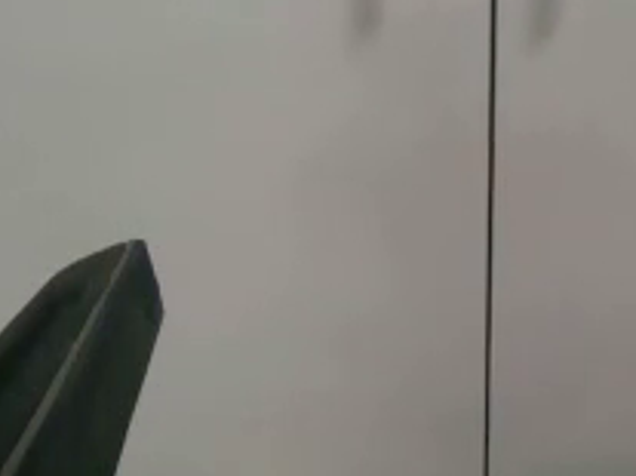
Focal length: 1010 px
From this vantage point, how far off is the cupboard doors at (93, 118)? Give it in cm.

about 51.0 centimetres

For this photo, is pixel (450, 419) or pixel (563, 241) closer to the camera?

pixel (563, 241)

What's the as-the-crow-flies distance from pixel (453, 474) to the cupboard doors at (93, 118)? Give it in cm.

about 31.2 centimetres

